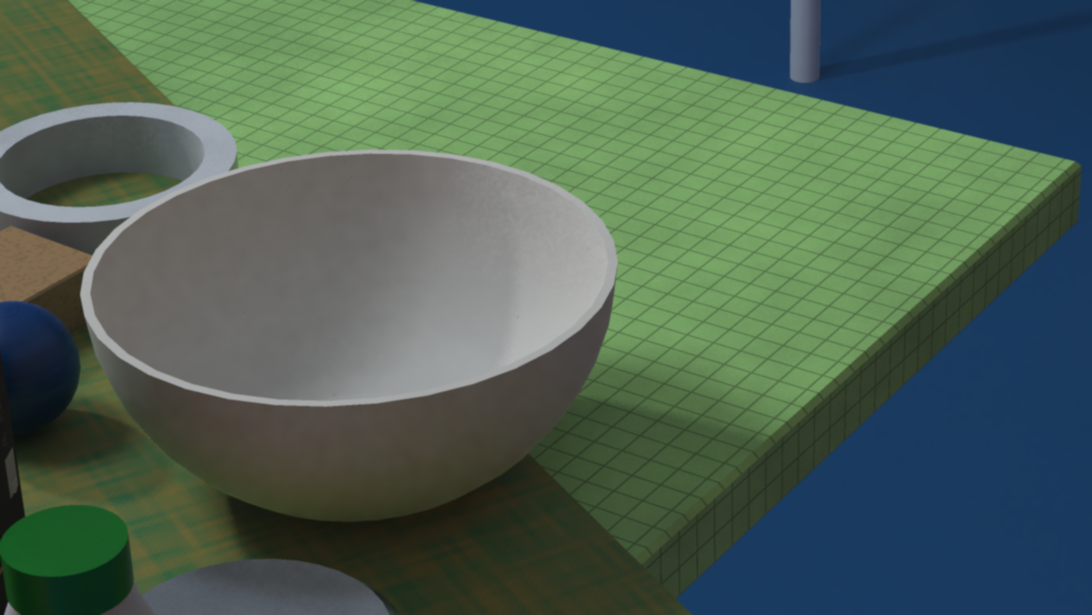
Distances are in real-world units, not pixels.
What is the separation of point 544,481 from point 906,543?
1128mm

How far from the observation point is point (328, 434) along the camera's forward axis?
77.7 cm

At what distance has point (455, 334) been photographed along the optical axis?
90.9 cm

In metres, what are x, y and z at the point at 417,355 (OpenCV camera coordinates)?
(-0.042, 0.016, 0.910)

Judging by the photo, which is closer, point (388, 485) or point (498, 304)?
point (388, 485)

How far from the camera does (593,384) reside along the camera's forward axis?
914 mm

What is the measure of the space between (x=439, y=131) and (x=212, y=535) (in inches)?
11.41

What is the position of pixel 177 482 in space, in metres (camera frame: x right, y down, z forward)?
(-0.115, 0.055, 0.866)

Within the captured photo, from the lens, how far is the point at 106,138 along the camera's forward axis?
3.451ft

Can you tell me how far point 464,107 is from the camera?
3.627 ft

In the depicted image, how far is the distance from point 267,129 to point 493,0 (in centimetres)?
175.8

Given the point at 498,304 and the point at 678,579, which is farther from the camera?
the point at 498,304

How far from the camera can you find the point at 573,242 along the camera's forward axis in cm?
87.8

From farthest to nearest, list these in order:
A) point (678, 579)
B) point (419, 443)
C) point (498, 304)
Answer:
point (498, 304) > point (678, 579) > point (419, 443)

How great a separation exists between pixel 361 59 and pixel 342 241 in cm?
24.5

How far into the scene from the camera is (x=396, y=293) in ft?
3.010

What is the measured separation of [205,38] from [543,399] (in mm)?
422

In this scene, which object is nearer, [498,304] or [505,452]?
[505,452]

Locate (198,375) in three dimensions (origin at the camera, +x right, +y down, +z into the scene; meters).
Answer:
(-0.111, 0.022, 0.887)

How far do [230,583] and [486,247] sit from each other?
0.192 metres

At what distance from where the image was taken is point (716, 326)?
3.100 feet

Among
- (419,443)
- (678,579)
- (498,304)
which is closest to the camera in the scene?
(419,443)

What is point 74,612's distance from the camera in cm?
64.1
